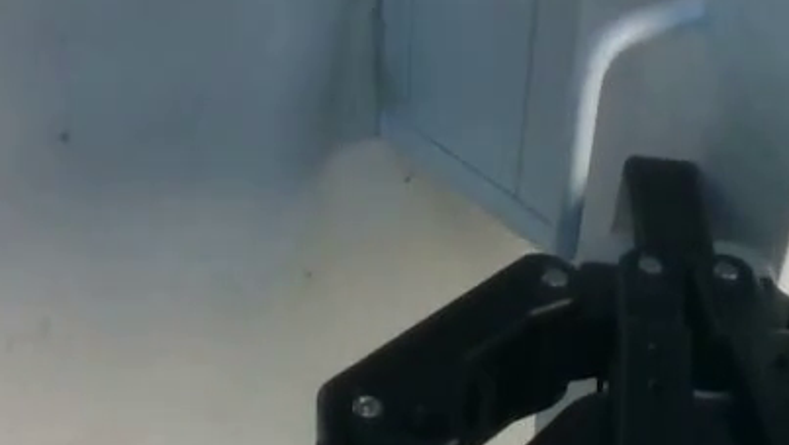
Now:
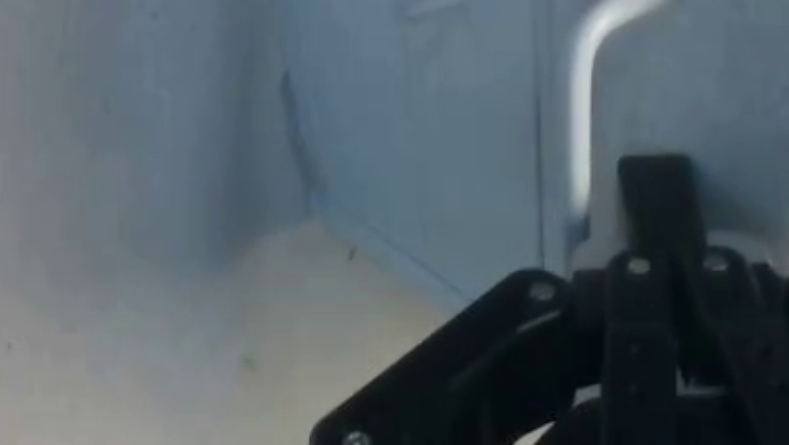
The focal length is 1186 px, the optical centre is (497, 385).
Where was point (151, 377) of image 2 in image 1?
[218, 285]
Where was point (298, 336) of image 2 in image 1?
[350, 254]
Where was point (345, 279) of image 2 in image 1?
[399, 202]
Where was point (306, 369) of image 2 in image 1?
[352, 287]
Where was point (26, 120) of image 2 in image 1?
[148, 24]
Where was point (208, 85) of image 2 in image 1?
[312, 3]
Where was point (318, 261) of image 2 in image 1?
[378, 183]
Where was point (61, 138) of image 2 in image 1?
[177, 44]
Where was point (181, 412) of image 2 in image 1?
[238, 322]
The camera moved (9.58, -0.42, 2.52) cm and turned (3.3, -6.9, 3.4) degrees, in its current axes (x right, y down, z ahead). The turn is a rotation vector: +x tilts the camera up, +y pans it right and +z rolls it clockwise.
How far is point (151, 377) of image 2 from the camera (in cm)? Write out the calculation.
In image 1: (218, 285)
Lens distortion: small
Corrected for the turn = (218, 285) rotated by (-3.3, 6.9, -3.4) degrees = (363, 367)
Parallax in x = 363 - 151 = 212 px
Pixels from centre = 363 - 497 = -134 px
Depth = (focal length * move right - pixels from centre * move ahead) / parallax = (1186 * 9.58 - (-134) * 2.52) / 212 = (11361.88 - (-337.68)) / 212 = 11699.56 / 212 = 55.2 cm
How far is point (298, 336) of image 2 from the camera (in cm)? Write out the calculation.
In image 1: (350, 254)
Lens distortion: small
Corrected for the turn = (350, 254) rotated by (-3.3, 6.9, -3.4) degrees = (488, 328)
Parallax in x = 488 - 298 = 190 px
Pixels from centre = 488 - 497 = -9 px
Depth = (focal length * move right - pixels from centre * move ahead) / parallax = (1186 * 9.58 - (-9) * 2.52) / 190 = (11361.88 - (-22.68)) / 190 = 11384.56 / 190 = 59.9 cm
